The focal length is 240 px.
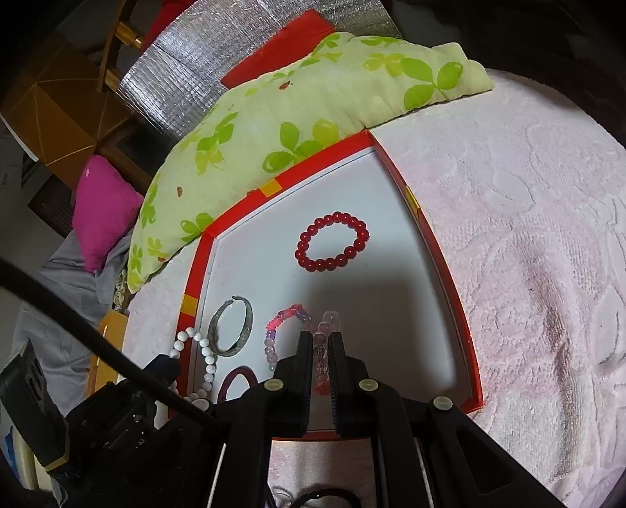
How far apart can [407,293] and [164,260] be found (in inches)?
19.77

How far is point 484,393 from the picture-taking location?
9.9 centimetres

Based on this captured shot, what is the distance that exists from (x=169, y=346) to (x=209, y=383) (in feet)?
0.471

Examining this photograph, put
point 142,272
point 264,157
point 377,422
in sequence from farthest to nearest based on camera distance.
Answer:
1. point 142,272
2. point 264,157
3. point 377,422

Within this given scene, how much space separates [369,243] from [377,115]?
0.206m

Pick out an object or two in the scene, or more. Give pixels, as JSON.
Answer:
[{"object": "red tray", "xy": [436, 260]}]

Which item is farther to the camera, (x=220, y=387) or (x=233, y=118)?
(x=233, y=118)

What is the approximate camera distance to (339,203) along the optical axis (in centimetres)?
22.6

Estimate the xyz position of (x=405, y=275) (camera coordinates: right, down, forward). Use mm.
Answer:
(60, 0, 157)

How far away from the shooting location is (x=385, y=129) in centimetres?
26.6

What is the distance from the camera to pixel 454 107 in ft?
0.735

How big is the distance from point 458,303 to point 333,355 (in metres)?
0.069

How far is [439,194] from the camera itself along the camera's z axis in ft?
0.590

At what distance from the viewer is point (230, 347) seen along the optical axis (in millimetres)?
212

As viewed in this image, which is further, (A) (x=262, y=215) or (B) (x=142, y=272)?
(B) (x=142, y=272)

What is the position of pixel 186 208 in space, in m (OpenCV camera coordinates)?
(-0.229, -0.117, 0.365)

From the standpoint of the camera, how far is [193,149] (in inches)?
13.95

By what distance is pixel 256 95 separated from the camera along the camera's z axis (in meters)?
0.313
